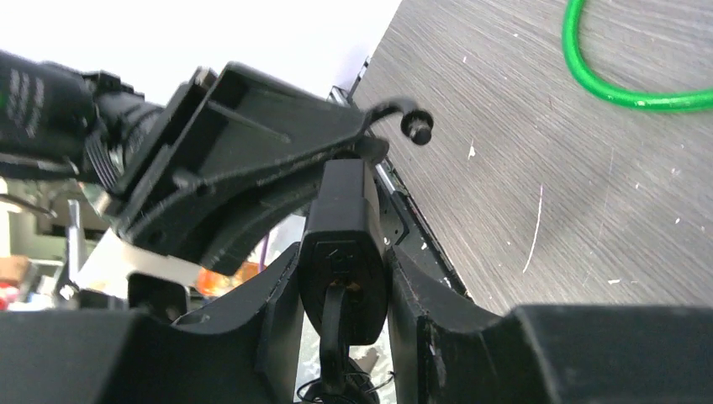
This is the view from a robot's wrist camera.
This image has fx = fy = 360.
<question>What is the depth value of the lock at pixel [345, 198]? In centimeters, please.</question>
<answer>~11.7 centimeters</answer>
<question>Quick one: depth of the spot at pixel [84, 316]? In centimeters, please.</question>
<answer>~3.5 centimeters</answer>
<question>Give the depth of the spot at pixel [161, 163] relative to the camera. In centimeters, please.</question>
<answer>~17.1 centimeters</answer>
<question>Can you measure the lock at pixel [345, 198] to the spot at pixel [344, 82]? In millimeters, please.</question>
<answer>~680 millimeters</answer>
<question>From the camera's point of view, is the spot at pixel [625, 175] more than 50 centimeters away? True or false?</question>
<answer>false</answer>
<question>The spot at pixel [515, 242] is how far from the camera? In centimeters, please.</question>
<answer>~33.9 centimeters</answer>
